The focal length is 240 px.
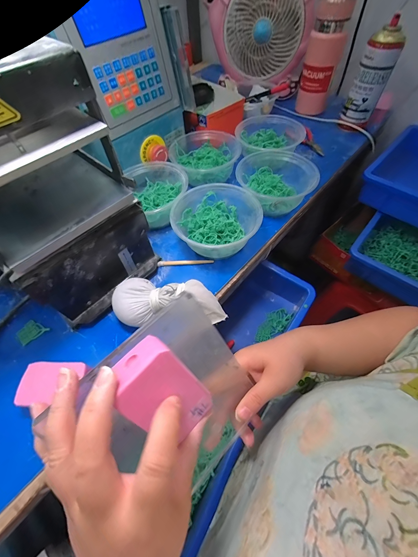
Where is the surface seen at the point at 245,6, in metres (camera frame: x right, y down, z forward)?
(0.084, -0.617, 0.545)

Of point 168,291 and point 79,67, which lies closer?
point 79,67

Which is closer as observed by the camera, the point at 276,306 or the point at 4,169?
the point at 4,169

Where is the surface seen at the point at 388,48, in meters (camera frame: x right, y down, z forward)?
(0.320, -0.411, 0.428)

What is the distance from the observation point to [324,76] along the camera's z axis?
0.546 meters

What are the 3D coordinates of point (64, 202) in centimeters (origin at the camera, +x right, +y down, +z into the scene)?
(-15.8, -8.3, 26.5)

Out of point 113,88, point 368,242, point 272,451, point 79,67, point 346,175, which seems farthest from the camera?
point 346,175

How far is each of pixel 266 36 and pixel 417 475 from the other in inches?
31.69

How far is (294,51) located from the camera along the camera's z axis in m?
0.591

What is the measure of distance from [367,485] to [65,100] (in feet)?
1.150

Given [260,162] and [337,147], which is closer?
[260,162]

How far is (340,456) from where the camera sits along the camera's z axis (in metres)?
0.184

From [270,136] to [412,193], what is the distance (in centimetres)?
31.0

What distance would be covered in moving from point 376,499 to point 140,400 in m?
0.166

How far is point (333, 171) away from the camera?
532mm

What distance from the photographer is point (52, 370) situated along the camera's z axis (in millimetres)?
286

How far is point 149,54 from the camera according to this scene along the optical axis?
1.213ft

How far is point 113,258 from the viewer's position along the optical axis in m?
0.319

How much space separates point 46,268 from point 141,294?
0.351ft

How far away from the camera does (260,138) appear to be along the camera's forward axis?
491 mm

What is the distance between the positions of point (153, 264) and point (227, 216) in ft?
0.476

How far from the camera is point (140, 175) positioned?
17.82 inches

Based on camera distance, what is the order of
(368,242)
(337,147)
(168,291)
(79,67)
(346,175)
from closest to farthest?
(79,67), (168,291), (337,147), (368,242), (346,175)
